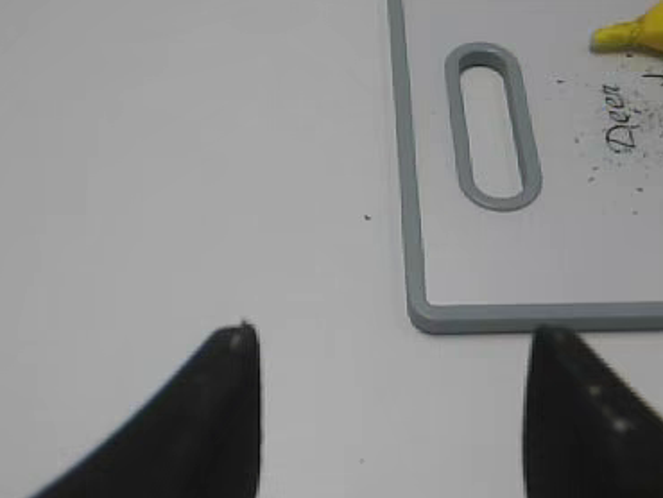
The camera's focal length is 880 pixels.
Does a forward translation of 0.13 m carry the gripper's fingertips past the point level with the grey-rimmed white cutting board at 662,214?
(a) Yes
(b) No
(b)

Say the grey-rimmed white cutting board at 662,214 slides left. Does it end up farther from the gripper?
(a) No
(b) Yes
(a)

